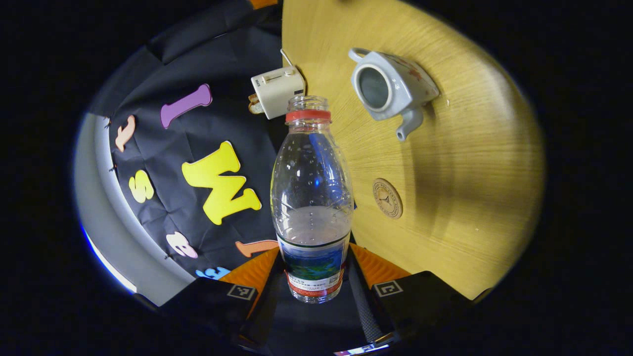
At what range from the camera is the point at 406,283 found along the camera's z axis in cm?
6.0

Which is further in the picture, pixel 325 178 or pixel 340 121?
pixel 340 121

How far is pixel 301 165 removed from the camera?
0.09 metres

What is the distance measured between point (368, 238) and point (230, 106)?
844 millimetres

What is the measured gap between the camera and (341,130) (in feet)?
1.28

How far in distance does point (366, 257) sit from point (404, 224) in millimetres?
248

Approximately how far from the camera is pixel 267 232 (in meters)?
0.65

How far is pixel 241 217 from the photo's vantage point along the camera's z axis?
623 mm

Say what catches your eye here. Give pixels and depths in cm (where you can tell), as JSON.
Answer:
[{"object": "clear water bottle", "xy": [311, 198]}, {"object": "round coaster", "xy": [387, 198], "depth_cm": 33.0}, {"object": "teapot", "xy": [388, 86]}]

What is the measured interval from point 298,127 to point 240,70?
2.447 ft

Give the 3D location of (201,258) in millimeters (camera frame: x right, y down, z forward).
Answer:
(-692, 529, 654)

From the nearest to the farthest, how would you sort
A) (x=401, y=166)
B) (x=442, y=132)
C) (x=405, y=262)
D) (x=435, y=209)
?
(x=442, y=132) < (x=435, y=209) < (x=401, y=166) < (x=405, y=262)

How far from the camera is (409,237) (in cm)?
28.7

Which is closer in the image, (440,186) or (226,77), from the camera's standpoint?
(440,186)

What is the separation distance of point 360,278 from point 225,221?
28.10 inches

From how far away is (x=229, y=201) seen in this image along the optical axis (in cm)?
59.3

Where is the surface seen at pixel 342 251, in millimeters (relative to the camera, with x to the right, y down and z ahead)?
(19, 56, 100)

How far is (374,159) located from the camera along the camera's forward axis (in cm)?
31.5
